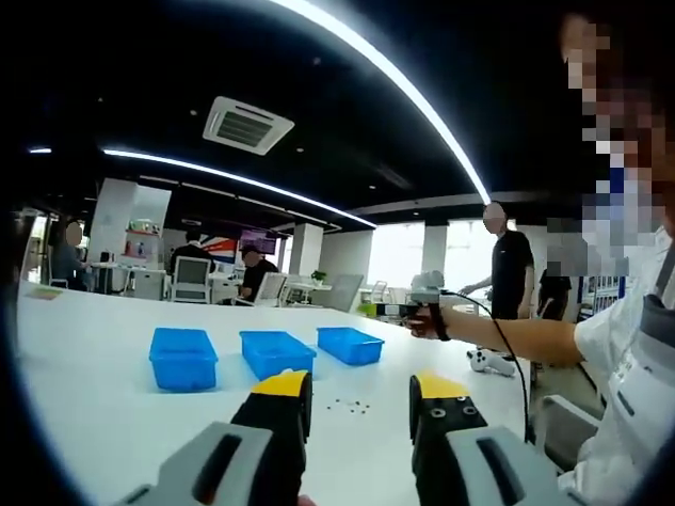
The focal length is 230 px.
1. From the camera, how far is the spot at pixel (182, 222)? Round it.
449 cm
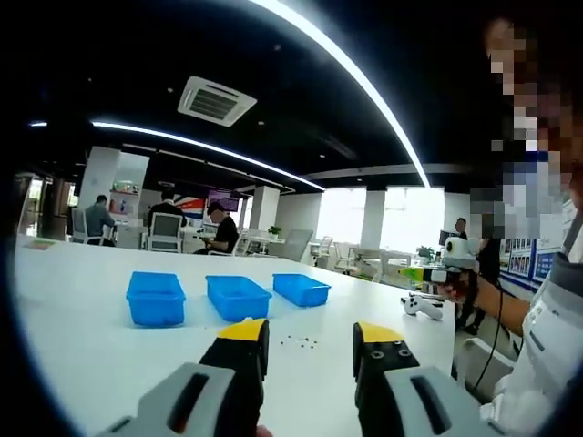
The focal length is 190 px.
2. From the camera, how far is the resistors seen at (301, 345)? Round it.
31 cm
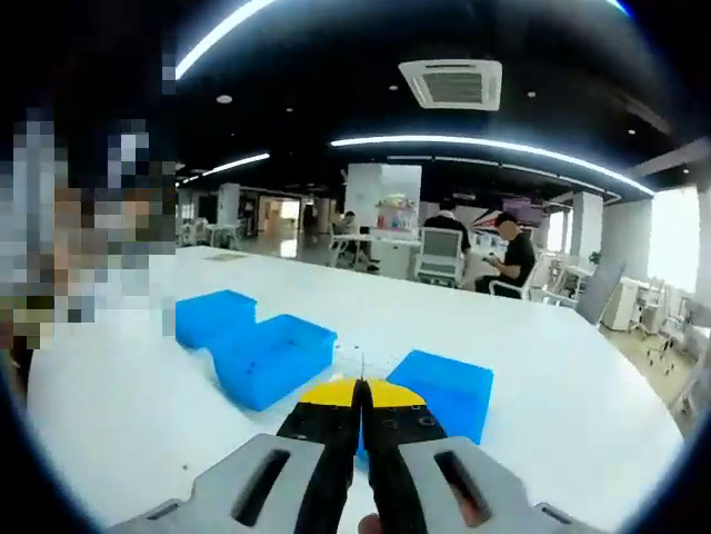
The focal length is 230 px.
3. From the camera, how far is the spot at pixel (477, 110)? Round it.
214 cm
